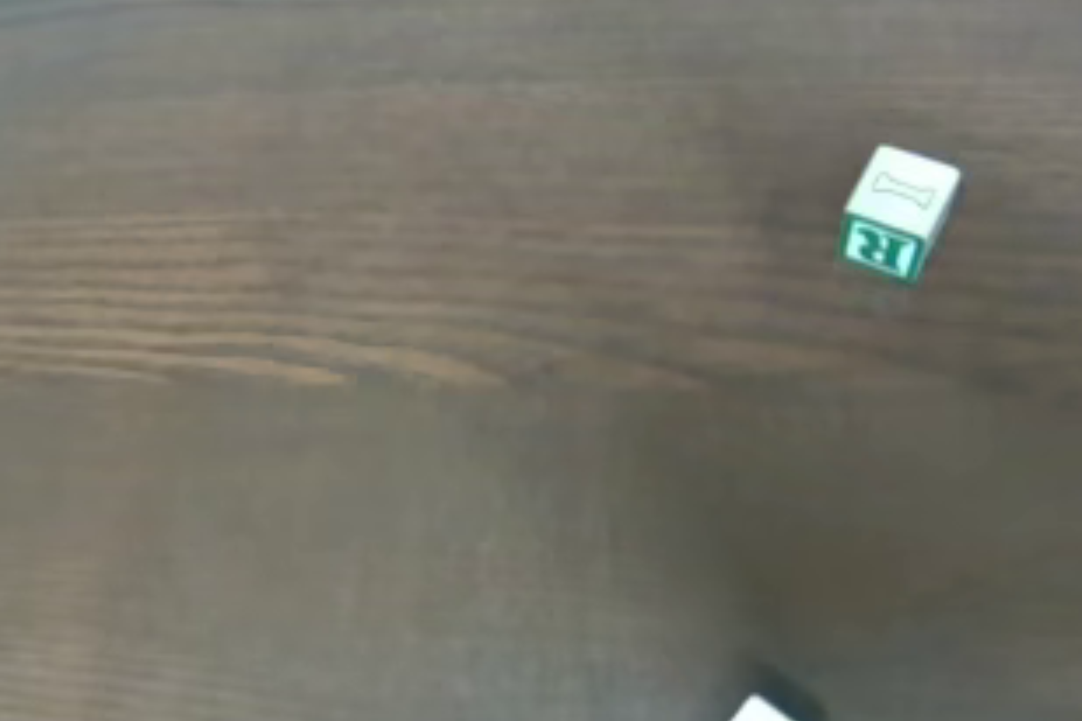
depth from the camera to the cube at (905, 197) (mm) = 386
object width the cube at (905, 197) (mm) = 30
